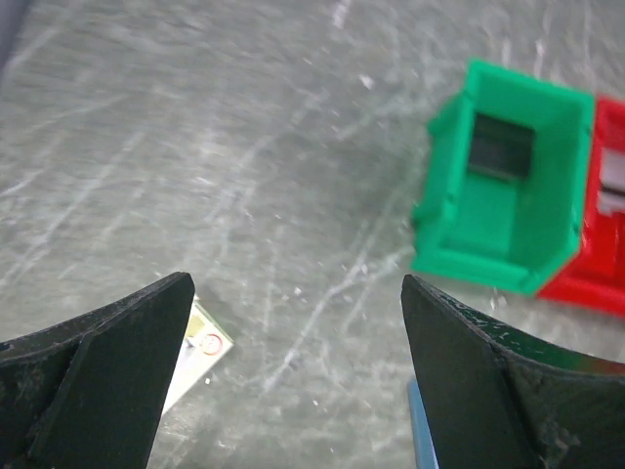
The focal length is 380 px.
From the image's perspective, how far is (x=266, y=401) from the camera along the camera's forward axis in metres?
0.34

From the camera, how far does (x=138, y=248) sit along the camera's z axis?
1.123 ft

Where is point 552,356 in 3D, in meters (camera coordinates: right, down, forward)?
(0.047, 0.023, 0.074)

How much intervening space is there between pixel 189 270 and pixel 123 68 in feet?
0.66

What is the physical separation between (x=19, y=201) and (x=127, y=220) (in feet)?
0.31

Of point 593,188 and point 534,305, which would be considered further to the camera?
point 534,305

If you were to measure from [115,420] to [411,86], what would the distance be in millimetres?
392

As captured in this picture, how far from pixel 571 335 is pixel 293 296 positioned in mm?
288

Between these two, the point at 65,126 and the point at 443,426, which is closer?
the point at 443,426

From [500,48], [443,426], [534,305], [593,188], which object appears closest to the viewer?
[443,426]

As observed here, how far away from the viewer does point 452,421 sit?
4.09 inches

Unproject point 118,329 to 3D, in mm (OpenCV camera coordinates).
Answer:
(-51, 24, 99)

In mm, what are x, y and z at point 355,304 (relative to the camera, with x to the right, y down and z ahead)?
(42, 64, 362)

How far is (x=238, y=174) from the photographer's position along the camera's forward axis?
0.36 meters

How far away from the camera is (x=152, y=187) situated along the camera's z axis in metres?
0.35

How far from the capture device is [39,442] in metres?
0.07

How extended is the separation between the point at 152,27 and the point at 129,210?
18.0 centimetres

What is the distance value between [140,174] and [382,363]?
28.5cm

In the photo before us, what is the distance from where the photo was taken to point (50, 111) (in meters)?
0.35

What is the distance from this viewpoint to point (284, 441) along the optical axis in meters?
0.34

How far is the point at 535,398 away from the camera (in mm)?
66

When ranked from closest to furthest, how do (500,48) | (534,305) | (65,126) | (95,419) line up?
(95,419)
(65,126)
(534,305)
(500,48)
